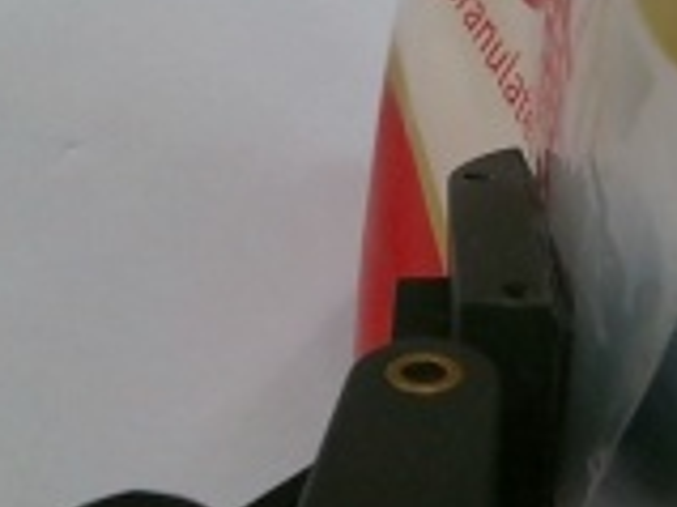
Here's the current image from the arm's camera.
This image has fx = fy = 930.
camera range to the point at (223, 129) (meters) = 0.219
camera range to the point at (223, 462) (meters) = 0.184
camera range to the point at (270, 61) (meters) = 0.229
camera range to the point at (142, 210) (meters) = 0.209
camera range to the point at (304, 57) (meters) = 0.229
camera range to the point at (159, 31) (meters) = 0.231
